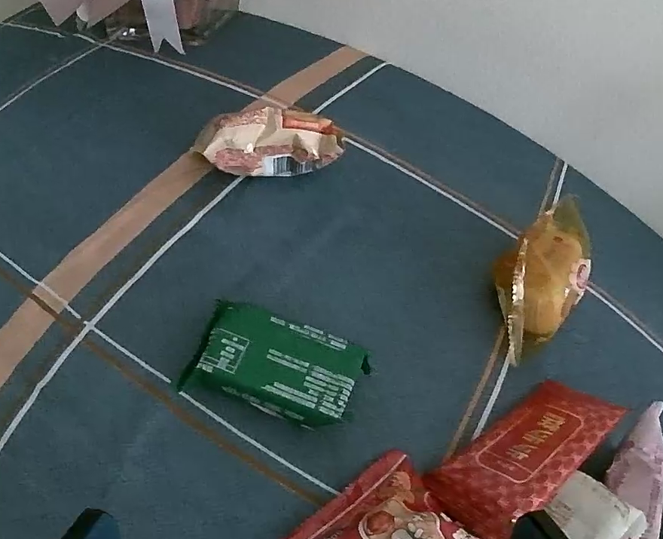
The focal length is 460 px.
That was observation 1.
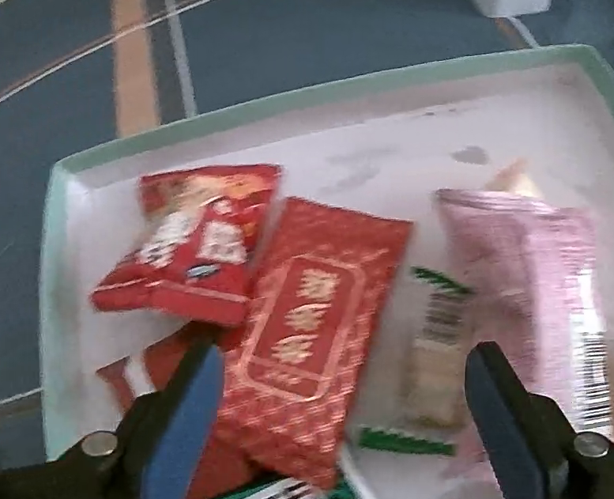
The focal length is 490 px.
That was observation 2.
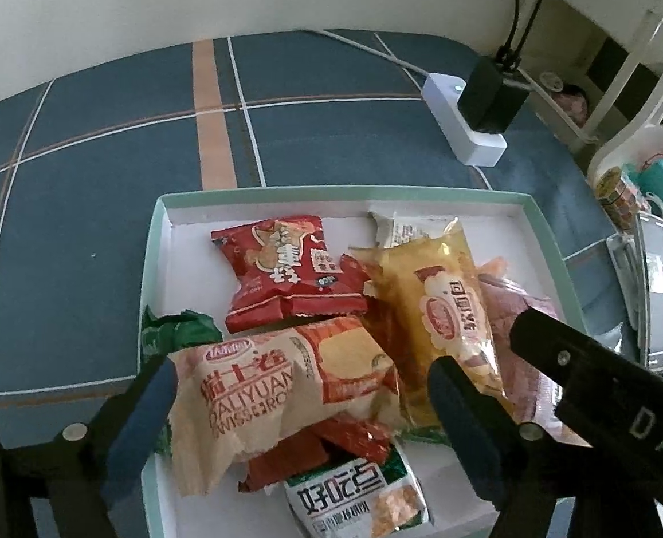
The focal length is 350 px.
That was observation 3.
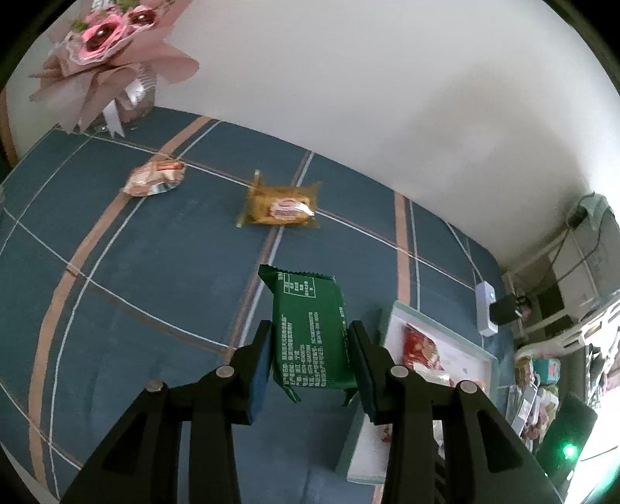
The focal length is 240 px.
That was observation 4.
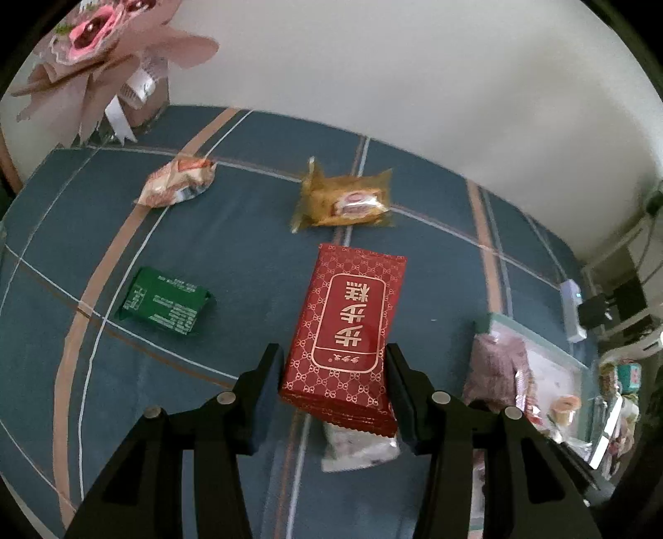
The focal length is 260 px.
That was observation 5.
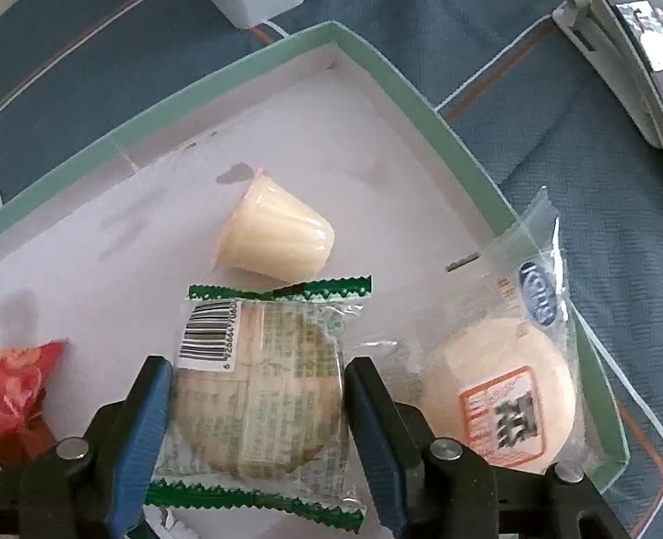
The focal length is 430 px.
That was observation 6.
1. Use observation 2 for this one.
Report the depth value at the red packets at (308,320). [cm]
18.9 cm.
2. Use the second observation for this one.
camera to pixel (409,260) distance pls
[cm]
21.5 cm.
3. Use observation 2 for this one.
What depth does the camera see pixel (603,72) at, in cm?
20.5 cm.
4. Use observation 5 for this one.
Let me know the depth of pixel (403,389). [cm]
8.3 cm.
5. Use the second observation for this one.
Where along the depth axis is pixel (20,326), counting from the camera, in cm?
24.0 cm.
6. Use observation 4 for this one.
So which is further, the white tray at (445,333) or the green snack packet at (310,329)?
The white tray.
